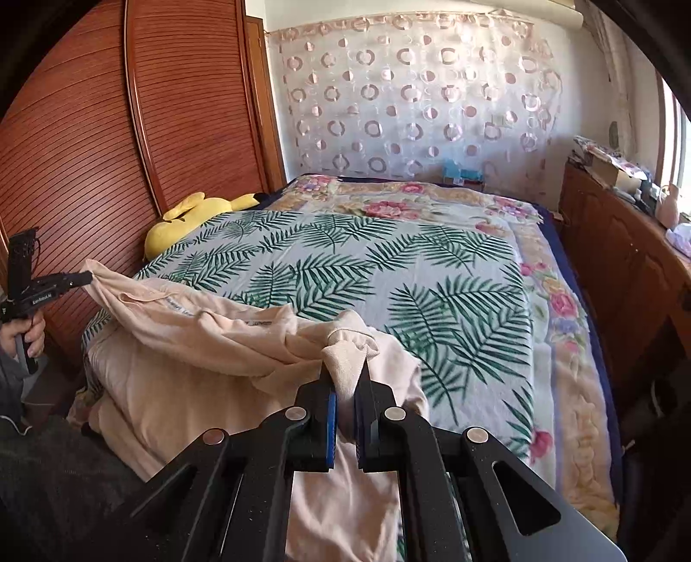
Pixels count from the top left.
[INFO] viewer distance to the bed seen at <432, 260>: 325 mm
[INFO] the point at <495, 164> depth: 1629 mm
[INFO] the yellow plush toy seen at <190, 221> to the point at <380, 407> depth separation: 726 mm
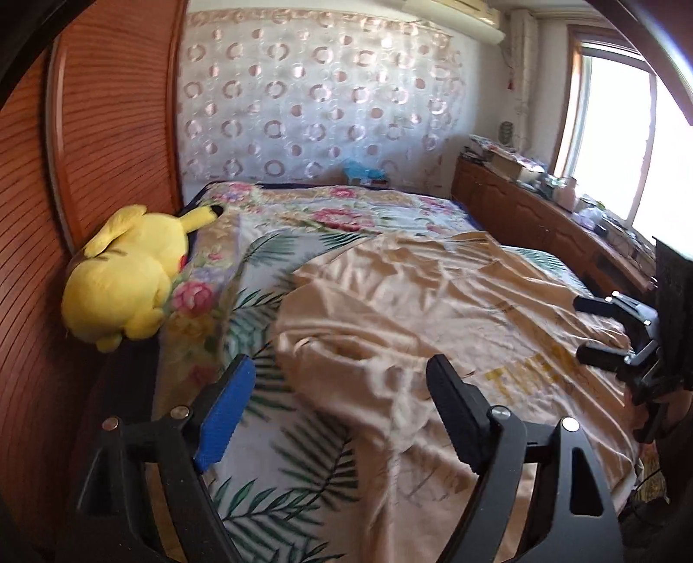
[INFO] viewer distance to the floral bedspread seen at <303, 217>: 1102 mm
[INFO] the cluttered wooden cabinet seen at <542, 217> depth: 1280 mm
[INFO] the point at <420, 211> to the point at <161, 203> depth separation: 481 mm
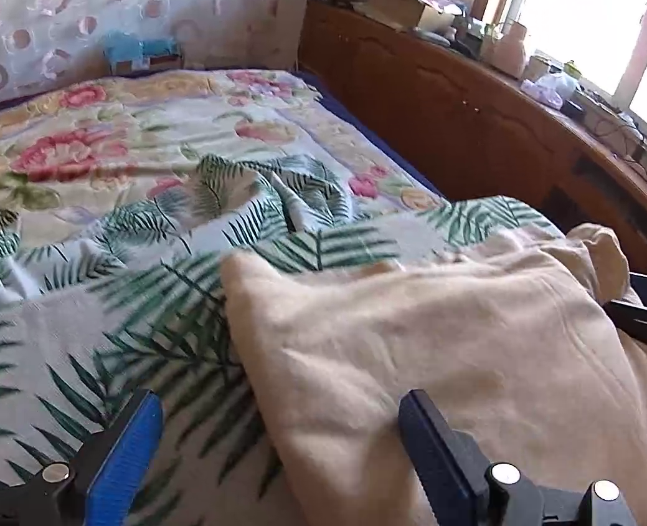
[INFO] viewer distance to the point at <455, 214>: 268 mm
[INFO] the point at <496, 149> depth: 1224 mm
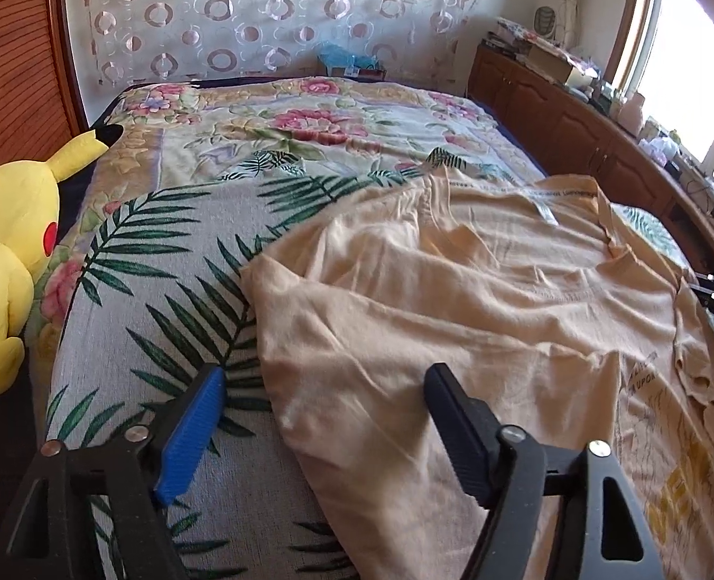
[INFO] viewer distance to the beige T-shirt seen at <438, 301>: 148 mm
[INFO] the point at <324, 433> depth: 104 mm
